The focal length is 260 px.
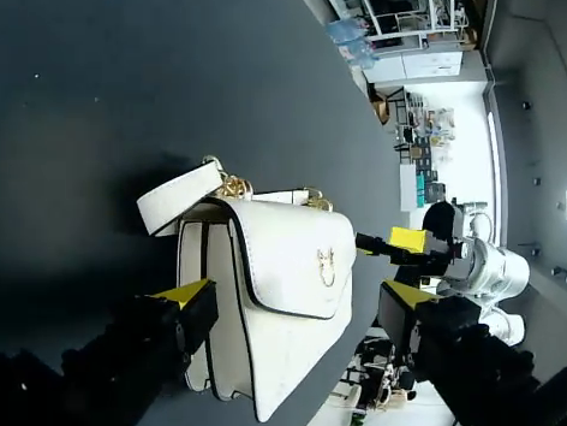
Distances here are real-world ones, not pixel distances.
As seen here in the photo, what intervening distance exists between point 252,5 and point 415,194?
5.381 feet

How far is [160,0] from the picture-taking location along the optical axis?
11.3 centimetres

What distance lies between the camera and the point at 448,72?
3442 millimetres

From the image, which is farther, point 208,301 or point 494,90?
point 494,90

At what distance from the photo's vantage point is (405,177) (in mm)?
1542

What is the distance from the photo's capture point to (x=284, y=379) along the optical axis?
14.5 cm

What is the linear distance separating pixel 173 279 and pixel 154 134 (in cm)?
8.9

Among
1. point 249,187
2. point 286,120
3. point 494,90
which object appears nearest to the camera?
point 249,187

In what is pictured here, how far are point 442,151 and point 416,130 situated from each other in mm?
732

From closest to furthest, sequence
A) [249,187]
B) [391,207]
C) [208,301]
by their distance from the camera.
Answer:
1. [208,301]
2. [249,187]
3. [391,207]

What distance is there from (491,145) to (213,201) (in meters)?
6.117

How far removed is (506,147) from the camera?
11.682ft

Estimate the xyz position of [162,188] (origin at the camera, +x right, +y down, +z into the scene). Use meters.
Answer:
(-0.059, -0.011, 0.113)

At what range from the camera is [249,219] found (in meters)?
0.133

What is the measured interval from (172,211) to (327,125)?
12.29 inches

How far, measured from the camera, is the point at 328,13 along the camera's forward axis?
2749 mm

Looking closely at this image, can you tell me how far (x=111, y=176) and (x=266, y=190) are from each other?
144 mm

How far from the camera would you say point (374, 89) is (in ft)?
14.906

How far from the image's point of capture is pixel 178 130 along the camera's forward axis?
147 millimetres

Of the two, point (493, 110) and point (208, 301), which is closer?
point (208, 301)

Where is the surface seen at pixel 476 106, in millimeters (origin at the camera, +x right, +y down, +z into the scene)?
(4244, -2285, 4044)

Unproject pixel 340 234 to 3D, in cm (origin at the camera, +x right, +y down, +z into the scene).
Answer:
(5.6, 2.1, 24.6)

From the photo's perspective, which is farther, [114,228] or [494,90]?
[494,90]
